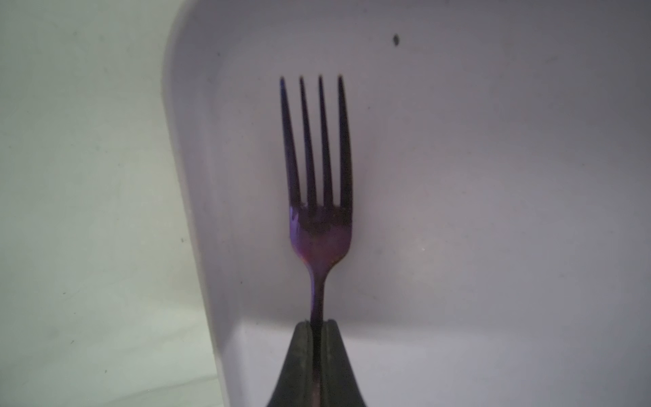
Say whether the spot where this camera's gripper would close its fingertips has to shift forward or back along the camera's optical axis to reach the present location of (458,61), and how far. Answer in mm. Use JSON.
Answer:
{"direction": "back", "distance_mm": 20}

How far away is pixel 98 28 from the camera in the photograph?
3.34 inches

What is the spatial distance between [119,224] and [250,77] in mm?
88

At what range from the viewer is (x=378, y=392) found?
0.115 m

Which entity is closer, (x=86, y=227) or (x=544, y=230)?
(x=544, y=230)

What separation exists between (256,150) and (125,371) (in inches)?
5.71

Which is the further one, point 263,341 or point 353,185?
point 263,341

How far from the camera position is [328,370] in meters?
0.068

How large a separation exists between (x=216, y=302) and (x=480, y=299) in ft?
0.394

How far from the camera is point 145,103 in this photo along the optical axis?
90 millimetres

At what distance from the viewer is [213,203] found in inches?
3.88

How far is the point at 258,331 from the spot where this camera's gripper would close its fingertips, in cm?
3.8

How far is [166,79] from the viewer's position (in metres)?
0.087

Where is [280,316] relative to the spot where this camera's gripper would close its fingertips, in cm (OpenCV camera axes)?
(-2.0, 0.1, 1.6)

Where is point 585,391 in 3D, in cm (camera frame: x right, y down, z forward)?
(11.9, 7.8, 10.2)

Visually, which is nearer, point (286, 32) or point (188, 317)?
point (286, 32)

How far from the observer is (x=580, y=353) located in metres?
0.097

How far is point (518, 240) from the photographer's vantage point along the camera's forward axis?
0.089 m

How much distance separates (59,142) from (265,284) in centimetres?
10.6

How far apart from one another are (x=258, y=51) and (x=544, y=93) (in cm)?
9.7

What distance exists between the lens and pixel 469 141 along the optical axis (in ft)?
0.266

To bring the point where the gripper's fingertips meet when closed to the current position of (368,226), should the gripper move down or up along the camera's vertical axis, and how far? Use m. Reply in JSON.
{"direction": "up", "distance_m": 0.042}

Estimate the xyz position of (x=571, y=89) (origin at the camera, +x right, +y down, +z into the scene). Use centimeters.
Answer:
(8.2, -3.5, 7.4)

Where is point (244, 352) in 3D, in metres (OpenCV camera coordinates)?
(-0.039, 0.073, 0.119)

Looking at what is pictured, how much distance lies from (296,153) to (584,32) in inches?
3.84
